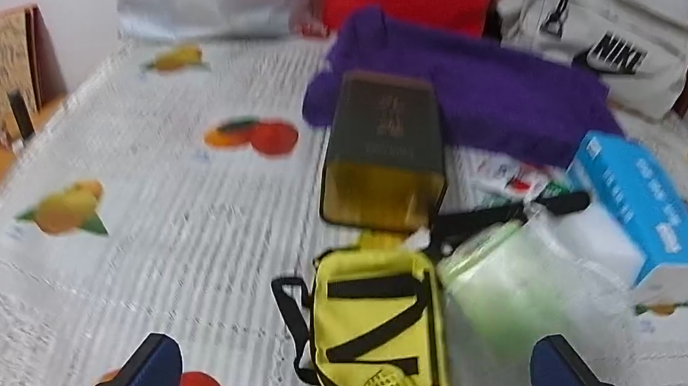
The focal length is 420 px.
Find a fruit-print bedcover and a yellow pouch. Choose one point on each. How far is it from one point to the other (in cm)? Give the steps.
Fruit-print bedcover: pixel (158, 208), depth: about 28.9 cm
Yellow pouch: pixel (373, 336), depth: about 22.7 cm
Offset across the image: about 17.5 cm
Depth offset = 28.9 - 22.7 = 6.2 cm
Distance = sqrt(offset across the image^2 + depth offset^2) = sqrt(17.5^2 + 6.2^2) = 18.6 cm
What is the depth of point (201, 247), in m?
0.270
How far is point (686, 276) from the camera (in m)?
0.254
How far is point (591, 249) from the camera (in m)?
0.263
